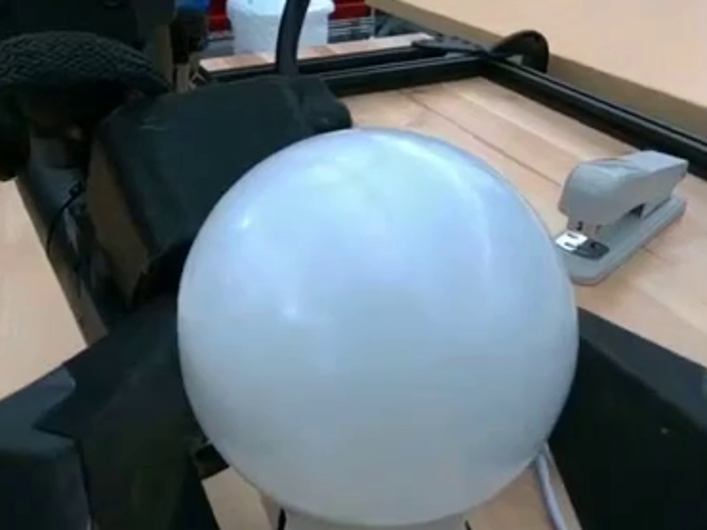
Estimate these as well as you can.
The gap between the jaw tips and the bulb at column 378, row 307 is about 37 millimeters.
